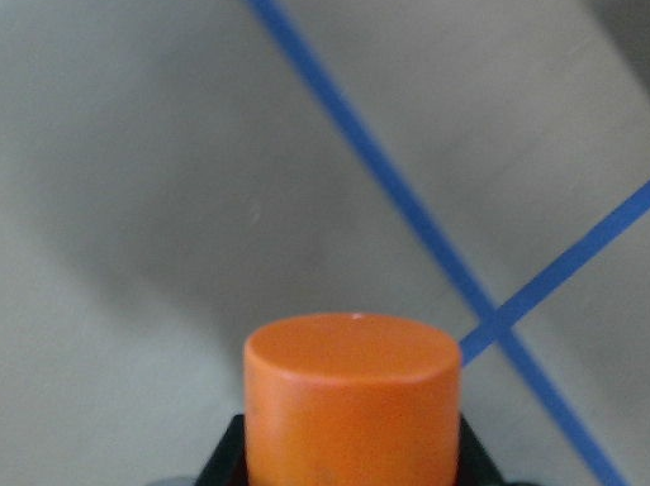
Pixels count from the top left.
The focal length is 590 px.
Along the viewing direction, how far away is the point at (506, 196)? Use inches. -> 10.1 inches
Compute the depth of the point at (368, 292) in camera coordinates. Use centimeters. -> 26.2 centimeters
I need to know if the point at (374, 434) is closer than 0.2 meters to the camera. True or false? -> True
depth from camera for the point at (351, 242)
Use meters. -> 0.260 meters
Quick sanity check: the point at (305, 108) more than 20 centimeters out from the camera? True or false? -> True
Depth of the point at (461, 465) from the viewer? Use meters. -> 0.133 meters
